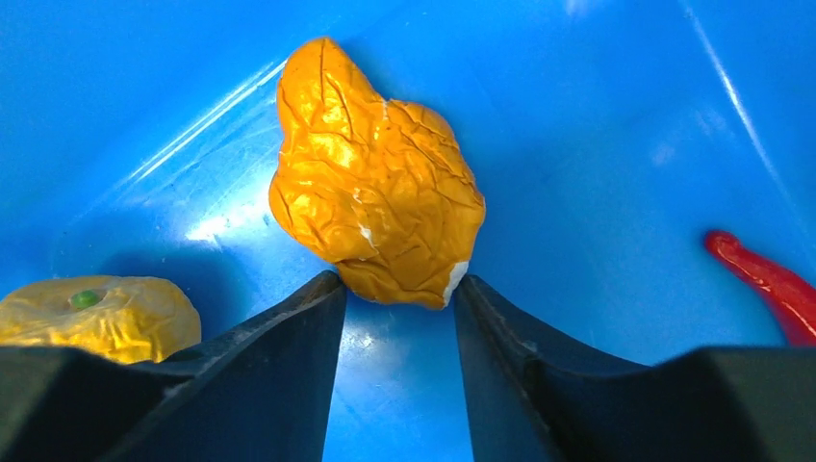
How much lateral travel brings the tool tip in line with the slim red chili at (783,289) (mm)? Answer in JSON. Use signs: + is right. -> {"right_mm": 129}
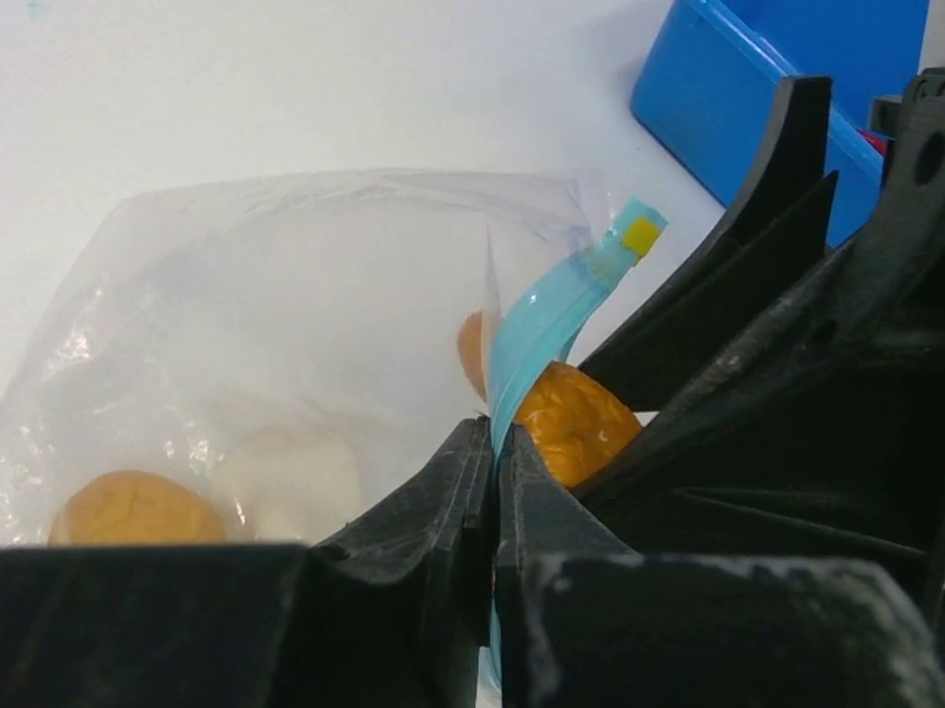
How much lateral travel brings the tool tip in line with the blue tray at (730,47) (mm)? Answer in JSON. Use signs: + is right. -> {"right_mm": 146}
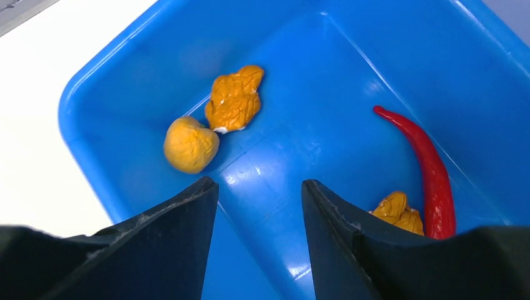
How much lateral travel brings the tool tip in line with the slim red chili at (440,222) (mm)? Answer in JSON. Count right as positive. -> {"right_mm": 171}
